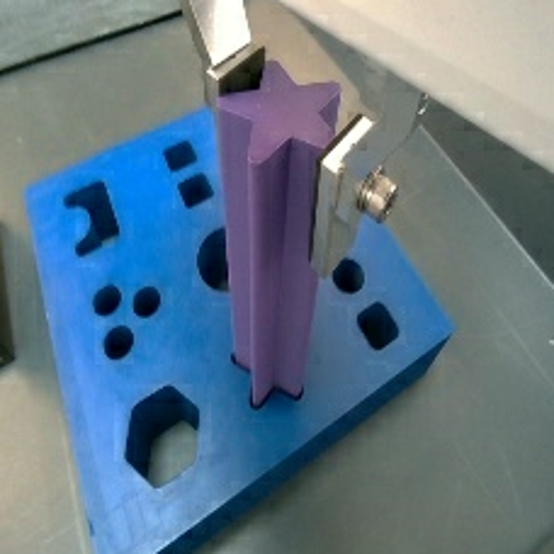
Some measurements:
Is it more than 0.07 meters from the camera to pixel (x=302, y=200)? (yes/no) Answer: yes
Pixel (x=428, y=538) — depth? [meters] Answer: 0.239 meters
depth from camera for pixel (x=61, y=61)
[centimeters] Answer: 43.7 centimeters
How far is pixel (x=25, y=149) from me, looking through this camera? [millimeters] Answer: 373 millimeters
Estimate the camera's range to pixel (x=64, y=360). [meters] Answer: 0.228 meters
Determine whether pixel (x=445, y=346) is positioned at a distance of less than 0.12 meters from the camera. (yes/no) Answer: no
